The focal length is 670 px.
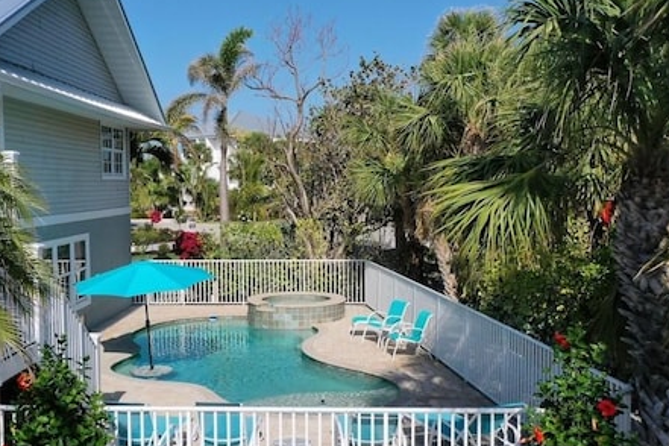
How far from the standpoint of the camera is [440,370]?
13666 mm

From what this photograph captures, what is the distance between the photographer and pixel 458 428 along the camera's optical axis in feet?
29.1

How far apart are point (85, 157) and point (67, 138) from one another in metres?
1.30

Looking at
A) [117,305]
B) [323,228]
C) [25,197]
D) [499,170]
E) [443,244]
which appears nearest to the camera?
[25,197]

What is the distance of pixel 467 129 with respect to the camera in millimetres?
15067

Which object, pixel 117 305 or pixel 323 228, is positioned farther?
pixel 323 228

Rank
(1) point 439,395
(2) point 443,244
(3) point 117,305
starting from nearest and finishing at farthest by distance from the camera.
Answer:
1. (1) point 439,395
2. (2) point 443,244
3. (3) point 117,305

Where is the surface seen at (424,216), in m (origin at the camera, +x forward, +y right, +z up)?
(16.94, 2.22, 0.17)

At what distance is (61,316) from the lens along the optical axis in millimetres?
8599

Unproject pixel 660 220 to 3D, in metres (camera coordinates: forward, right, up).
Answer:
(6.34, 2.98, 0.02)

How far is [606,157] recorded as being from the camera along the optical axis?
7.47 m

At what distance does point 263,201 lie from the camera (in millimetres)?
41340

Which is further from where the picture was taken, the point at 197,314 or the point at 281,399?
the point at 197,314

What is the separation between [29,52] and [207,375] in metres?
7.78

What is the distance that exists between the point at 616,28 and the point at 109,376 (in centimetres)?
1108

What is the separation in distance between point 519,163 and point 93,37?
1404cm

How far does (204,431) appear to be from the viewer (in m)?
7.85

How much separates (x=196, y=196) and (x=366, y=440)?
40.3 m

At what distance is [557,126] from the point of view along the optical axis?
265 inches

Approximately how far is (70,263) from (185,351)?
139 inches

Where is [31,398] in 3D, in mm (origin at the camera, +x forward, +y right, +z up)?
(6199, -2862, -1653)

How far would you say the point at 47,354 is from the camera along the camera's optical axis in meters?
6.27

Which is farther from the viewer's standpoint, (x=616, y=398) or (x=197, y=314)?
(x=197, y=314)
